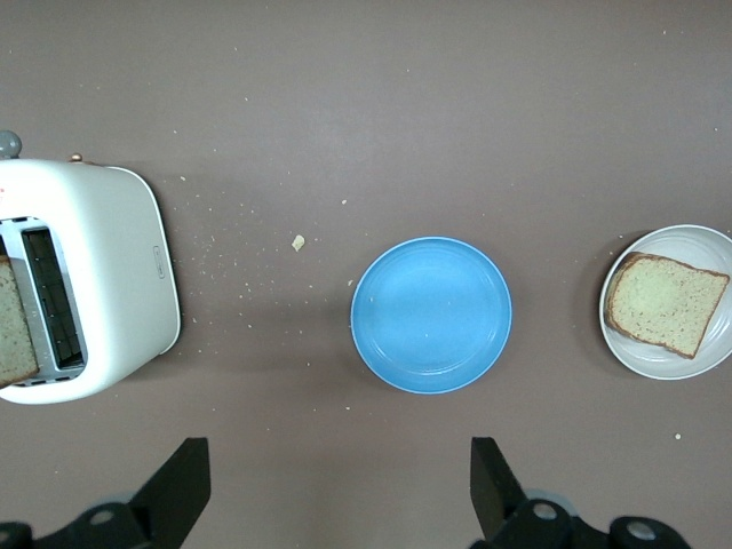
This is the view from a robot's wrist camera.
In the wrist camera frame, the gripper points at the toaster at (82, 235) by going up.
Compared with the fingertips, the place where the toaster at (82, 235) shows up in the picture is higher.
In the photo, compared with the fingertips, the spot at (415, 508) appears lower.
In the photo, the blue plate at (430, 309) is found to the right of the gripper.
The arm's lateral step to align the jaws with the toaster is 242 millimeters left.
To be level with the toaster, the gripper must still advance 229 millimeters.
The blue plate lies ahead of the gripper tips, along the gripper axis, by 399 millimeters.
